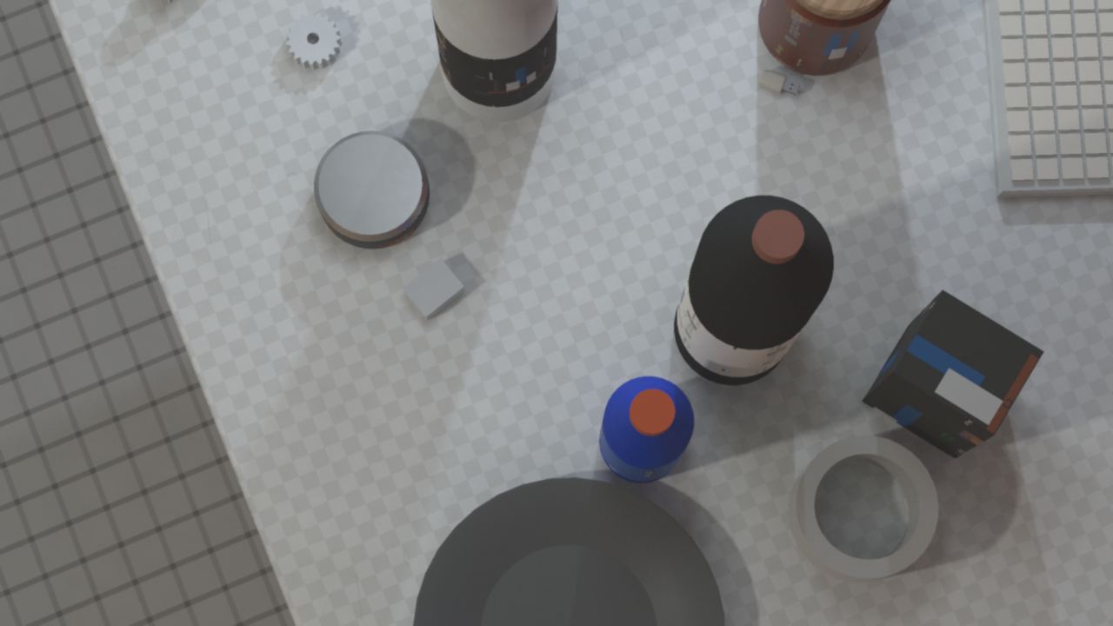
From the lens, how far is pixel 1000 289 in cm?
154.6

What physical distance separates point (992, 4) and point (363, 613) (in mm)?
664

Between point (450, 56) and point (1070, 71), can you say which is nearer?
point (450, 56)

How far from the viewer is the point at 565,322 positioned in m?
1.539

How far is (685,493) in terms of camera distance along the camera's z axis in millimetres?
1515

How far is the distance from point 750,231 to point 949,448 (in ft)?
1.073

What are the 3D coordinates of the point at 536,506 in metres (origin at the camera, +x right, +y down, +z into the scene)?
(-0.014, 0.141, 1.498)

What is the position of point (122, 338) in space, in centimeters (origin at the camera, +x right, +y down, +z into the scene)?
(-51.9, 3.1, 244.9)

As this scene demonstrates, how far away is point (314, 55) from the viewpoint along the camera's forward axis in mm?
1562

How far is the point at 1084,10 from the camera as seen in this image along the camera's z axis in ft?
5.163

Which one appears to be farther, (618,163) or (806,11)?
(618,163)

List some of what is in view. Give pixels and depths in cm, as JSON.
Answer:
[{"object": "bottle", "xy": [751, 289], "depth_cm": 127.5}]

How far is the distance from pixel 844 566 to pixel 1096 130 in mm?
391

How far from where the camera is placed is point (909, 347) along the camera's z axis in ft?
4.592

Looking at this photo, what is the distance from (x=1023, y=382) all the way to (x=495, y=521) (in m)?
0.391

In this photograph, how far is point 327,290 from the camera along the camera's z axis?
1.542m

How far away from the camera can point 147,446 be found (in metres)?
2.424
